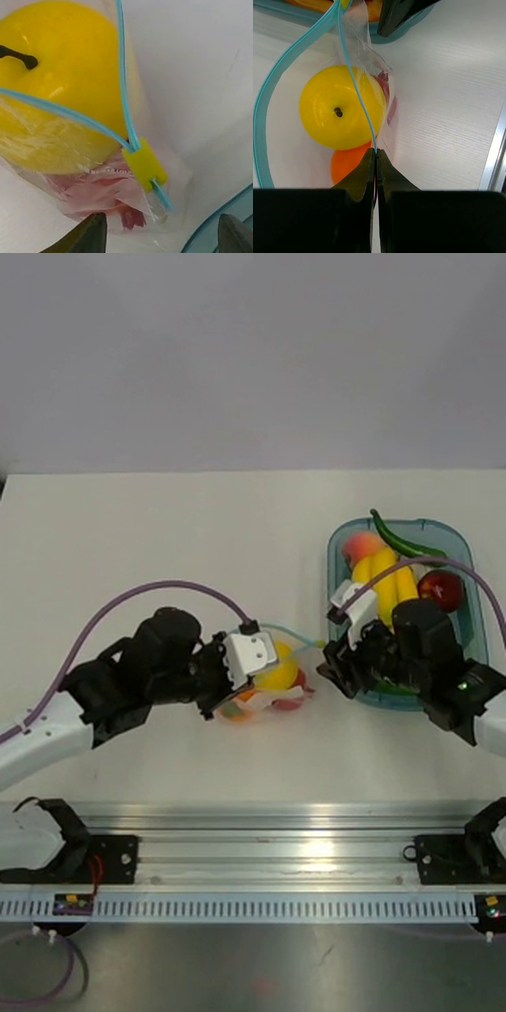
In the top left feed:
depth from camera for the point at x=119, y=80
Tell me briefly.
Its depth is about 17 centimetres.
depth from camera for the point at x=230, y=170
Tell me briefly.
Its depth is about 29 centimetres.
depth from camera for the point at x=10, y=200
Tell me briefly.
Its depth is about 29 centimetres.
